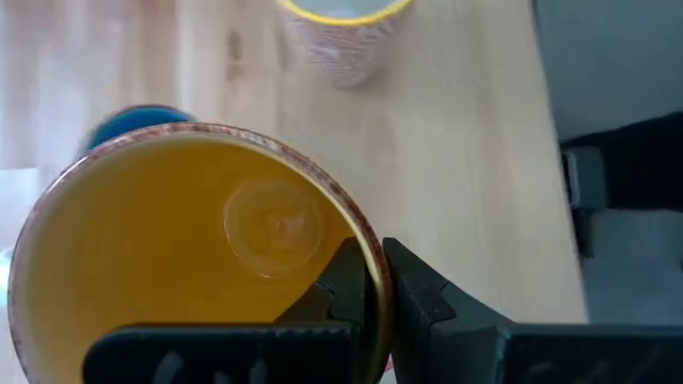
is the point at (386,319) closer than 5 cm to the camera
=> no
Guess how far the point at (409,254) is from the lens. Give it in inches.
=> Estimated at 3.6 in.
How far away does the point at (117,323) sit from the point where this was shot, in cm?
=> 10.6 cm or so.
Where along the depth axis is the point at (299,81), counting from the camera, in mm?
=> Roughly 321 mm.
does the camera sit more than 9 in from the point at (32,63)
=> yes
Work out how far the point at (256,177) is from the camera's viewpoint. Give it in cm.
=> Somewhere near 14.2 cm.
